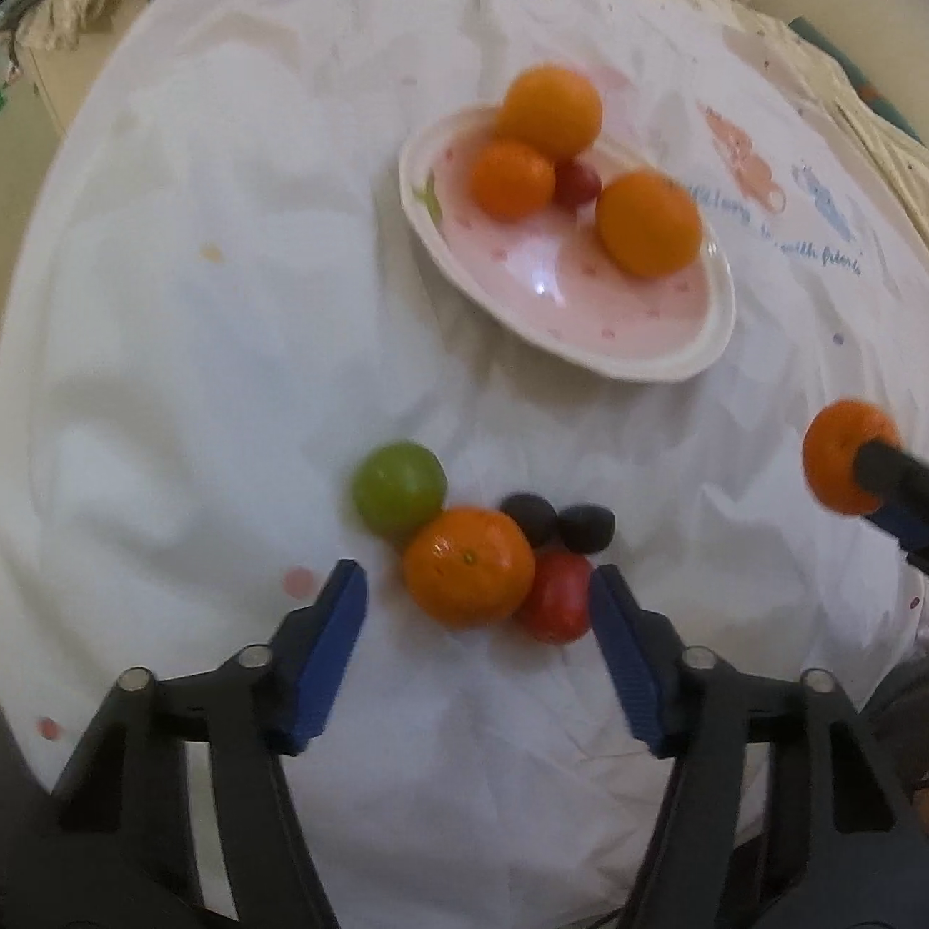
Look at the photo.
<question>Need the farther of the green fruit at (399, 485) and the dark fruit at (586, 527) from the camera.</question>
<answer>the dark fruit</answer>
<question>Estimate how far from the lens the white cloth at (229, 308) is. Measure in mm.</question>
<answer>approx. 137 mm</answer>
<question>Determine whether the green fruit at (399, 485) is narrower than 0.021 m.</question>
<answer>no</answer>
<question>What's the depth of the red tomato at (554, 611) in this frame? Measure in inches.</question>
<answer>approx. 6 in</answer>
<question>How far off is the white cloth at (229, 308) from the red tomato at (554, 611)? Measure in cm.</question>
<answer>approx. 16 cm</answer>
